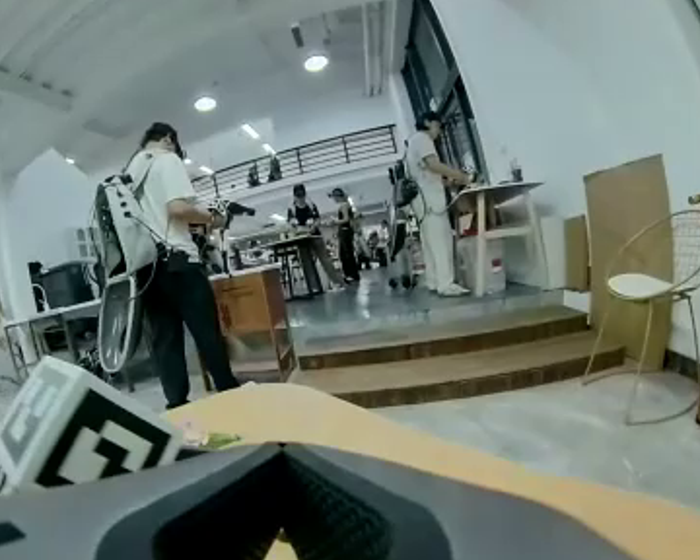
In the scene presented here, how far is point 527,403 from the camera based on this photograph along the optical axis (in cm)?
121.5

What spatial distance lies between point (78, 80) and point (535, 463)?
4.019 metres

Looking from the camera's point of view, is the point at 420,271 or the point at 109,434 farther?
the point at 420,271

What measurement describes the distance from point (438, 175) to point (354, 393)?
1.956 meters

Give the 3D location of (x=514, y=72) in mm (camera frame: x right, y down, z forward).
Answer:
(1392, -1651, 2073)

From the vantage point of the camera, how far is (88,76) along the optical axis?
5.657ft

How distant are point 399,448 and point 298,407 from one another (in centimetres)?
24.3

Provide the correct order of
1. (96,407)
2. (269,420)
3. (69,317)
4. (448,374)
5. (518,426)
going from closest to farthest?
(96,407), (269,420), (518,426), (448,374), (69,317)

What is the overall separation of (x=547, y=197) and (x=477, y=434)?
1.929 meters

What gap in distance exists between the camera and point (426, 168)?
2.459 m

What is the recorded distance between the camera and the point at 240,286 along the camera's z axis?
65.64 inches

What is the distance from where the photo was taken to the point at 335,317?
2260 mm

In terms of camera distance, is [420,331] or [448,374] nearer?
[448,374]

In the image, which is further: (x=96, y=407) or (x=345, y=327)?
(x=345, y=327)

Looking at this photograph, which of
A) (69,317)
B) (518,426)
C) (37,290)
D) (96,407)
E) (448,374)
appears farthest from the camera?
(37,290)

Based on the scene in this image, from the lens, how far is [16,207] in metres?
2.175

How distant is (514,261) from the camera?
252.6 centimetres

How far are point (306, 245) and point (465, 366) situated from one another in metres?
2.456

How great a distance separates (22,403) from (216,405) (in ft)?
1.871

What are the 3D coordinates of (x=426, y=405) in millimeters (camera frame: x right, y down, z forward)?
(379, 585, 1346)

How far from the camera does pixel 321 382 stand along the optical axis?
5.036ft

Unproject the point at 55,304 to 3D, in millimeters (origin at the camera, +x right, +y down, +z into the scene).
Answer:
(-3379, 242, 2343)

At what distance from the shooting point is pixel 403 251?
322.2cm
